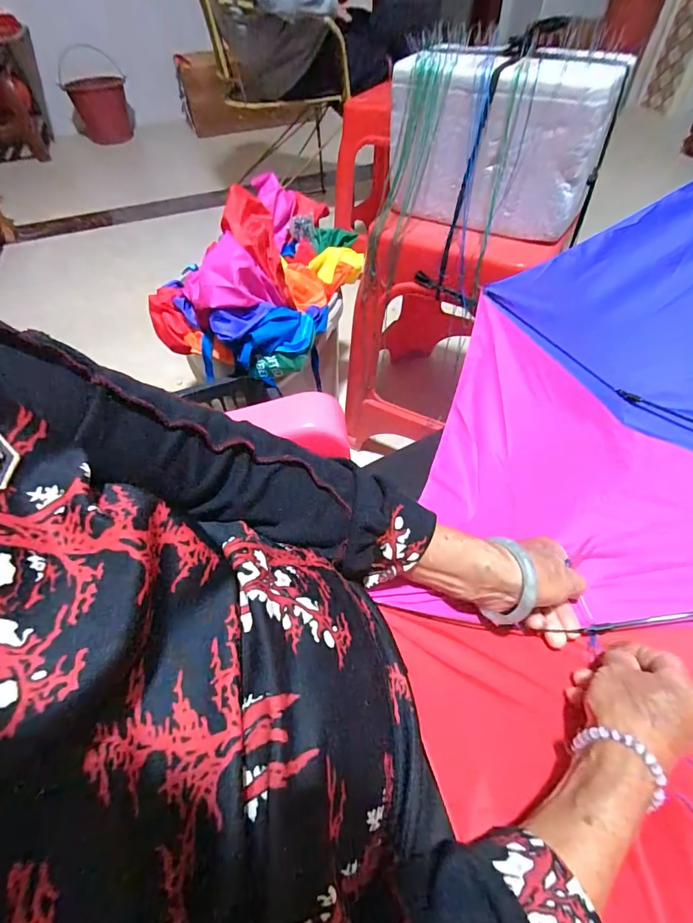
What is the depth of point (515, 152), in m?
0.55
